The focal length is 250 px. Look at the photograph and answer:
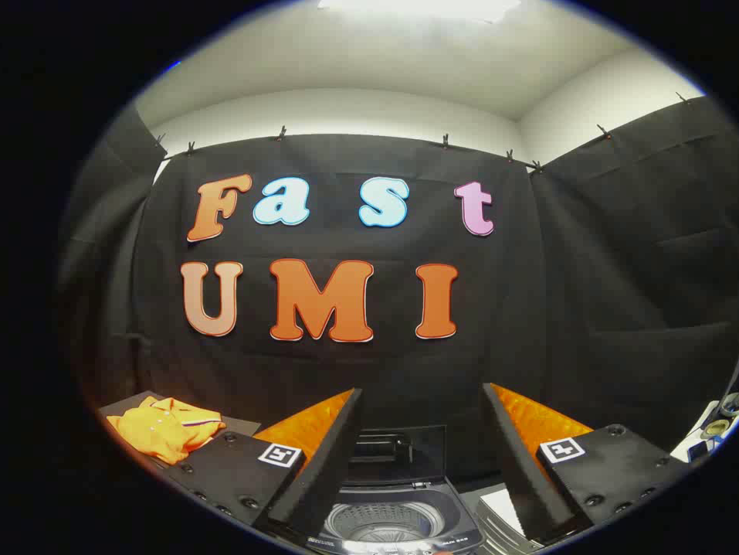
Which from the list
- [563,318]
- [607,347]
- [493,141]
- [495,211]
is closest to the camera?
[607,347]

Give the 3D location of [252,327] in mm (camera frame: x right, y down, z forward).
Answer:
(-442, 201, 857)

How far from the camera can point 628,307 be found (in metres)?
0.577

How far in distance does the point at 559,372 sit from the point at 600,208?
902 millimetres

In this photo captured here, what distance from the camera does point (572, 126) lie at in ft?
3.681

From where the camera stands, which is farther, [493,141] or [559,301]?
[493,141]

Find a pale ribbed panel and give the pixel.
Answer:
(503, 511)

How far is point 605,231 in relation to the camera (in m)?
0.710

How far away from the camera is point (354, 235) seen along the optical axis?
960mm

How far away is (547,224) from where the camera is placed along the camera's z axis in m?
1.050

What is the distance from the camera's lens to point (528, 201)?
1.132 metres

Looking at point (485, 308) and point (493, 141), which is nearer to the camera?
point (485, 308)

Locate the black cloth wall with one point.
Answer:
(385, 370)

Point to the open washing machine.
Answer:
(392,521)

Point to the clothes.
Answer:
(163,428)

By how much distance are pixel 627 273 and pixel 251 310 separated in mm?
1467

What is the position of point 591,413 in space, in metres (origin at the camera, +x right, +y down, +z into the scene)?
(0.882, 0.658, 0.586)

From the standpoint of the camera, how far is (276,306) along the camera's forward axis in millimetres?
872

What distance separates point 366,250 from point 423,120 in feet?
4.437

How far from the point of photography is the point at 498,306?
968 millimetres

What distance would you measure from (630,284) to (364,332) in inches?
42.11
